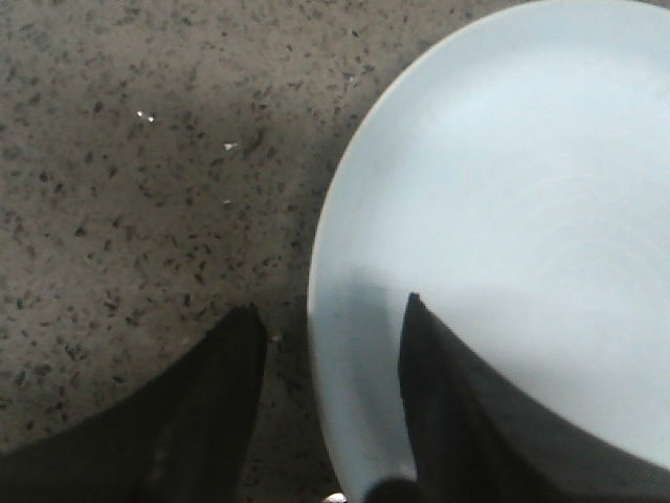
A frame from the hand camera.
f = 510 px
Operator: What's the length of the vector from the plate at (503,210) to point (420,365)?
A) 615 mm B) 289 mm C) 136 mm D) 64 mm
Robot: D)
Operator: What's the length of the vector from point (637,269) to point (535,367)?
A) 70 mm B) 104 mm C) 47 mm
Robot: C)
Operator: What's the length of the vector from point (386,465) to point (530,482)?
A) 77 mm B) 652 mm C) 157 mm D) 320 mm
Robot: A)
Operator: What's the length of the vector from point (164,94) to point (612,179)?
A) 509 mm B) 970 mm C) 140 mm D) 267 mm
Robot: C)
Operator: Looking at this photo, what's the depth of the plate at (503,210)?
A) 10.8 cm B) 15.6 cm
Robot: B)
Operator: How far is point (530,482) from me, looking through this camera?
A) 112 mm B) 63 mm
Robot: B)
